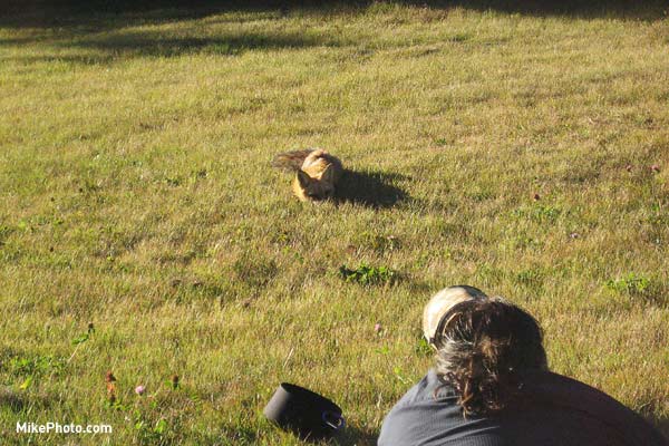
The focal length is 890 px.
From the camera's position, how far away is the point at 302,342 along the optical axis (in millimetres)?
5297

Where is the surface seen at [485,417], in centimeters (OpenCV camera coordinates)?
(52, 66, 303)

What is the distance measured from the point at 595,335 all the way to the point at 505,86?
8.00 m

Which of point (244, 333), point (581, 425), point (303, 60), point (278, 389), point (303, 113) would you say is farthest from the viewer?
point (303, 60)

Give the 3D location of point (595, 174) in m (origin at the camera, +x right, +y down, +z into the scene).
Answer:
(2.62, -0.49, 8.87)

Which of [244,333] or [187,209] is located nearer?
[244,333]

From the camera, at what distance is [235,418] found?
4.36 metres

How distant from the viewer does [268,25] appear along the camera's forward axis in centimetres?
1891

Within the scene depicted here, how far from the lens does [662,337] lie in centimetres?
533

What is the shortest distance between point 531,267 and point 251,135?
5409 mm

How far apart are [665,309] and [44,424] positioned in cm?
386

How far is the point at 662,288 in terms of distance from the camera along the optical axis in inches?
239

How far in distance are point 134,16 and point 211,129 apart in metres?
11.8

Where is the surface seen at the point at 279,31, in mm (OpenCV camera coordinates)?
(-1135, -3932, 18219)

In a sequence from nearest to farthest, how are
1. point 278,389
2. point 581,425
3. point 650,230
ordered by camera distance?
point 581,425 < point 278,389 < point 650,230

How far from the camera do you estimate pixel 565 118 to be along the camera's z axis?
1107 cm

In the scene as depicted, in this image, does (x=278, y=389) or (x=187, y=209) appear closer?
(x=278, y=389)

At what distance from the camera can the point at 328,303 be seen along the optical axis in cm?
590

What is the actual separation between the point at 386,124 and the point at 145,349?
6678mm

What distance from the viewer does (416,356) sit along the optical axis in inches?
199

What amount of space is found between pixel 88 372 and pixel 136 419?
695 mm

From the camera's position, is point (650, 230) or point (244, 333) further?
point (650, 230)

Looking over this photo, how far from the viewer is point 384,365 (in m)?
4.95
